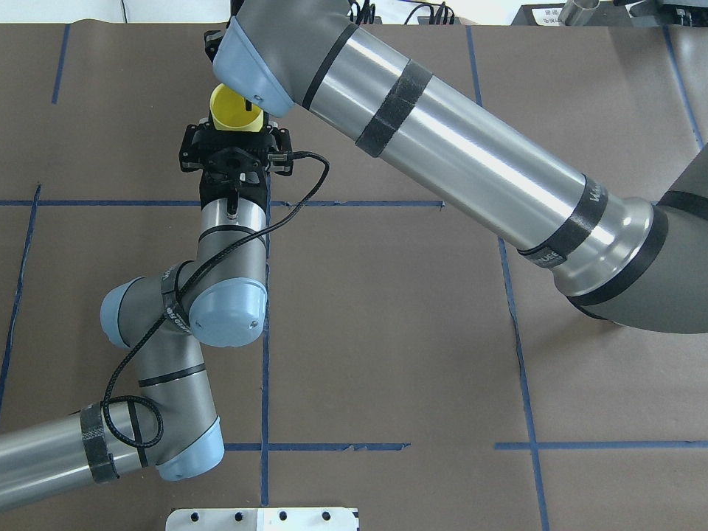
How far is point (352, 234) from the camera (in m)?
0.88
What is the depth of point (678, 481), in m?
0.75
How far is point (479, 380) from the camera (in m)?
0.79
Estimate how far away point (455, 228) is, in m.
0.89
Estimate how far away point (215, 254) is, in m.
0.53
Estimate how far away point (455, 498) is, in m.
0.74
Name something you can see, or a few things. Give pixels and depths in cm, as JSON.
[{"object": "yellow plastic cup", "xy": [228, 112], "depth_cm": 63.5}, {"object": "silver metal cup", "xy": [574, 12], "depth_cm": 107.6}]
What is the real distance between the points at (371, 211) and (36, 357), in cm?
59.2
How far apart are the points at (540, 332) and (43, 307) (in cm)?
79.5
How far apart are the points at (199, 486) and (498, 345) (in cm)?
50.4
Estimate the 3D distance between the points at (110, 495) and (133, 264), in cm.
35.2
